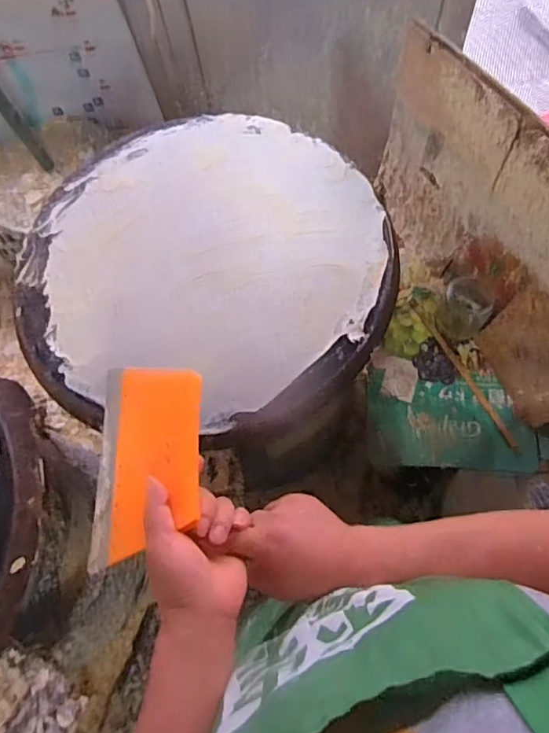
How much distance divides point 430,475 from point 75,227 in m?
1.072

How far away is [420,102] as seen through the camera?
2.983 feet

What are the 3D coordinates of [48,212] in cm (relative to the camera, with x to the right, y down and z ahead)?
(-41.2, -28.2, 94.7)

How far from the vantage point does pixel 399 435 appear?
3.211 ft

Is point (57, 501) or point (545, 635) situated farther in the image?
point (57, 501)

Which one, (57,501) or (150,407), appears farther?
(57,501)

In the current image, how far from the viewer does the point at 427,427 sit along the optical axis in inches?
38.40

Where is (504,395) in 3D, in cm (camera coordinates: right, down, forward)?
(44.5, 5.4, 98.1)

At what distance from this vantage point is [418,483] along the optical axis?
4.654 ft

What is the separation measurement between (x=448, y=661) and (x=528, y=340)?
78.1 centimetres

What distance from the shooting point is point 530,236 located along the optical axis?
0.824 m

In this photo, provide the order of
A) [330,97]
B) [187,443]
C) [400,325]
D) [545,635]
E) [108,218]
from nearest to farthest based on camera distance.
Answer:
1. [545,635]
2. [187,443]
3. [108,218]
4. [400,325]
5. [330,97]

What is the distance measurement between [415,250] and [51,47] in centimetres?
115.6

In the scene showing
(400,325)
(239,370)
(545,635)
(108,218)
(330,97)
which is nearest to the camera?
(545,635)

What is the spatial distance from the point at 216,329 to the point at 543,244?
0.544 metres

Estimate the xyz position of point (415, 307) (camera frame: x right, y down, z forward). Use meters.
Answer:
(0.299, -0.126, 1.070)

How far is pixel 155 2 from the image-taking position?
130.6 centimetres

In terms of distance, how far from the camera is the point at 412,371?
100.6cm

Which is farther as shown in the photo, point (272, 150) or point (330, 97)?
point (330, 97)

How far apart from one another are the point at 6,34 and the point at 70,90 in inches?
8.14

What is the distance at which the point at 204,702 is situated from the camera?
413mm

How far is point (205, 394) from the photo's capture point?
0.781m

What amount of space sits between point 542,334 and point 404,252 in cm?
35.5
